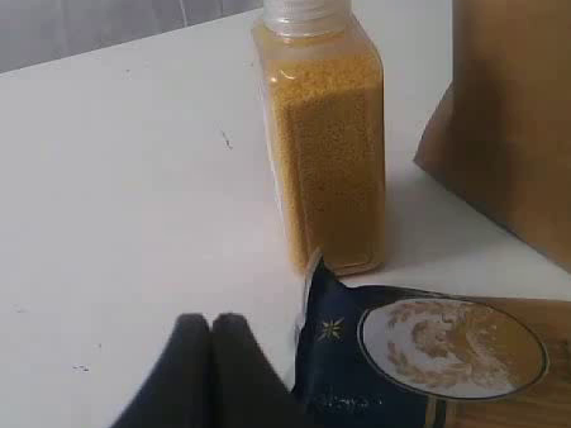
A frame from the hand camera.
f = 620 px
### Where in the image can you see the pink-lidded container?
I can't see the pink-lidded container here.

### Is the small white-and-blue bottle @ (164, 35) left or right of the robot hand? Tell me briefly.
This photo doesn't show any small white-and-blue bottle.

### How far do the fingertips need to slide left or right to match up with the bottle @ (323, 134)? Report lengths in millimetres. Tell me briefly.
Measured sideways from the fingers, the position of the bottle @ (323, 134) is 56mm right.

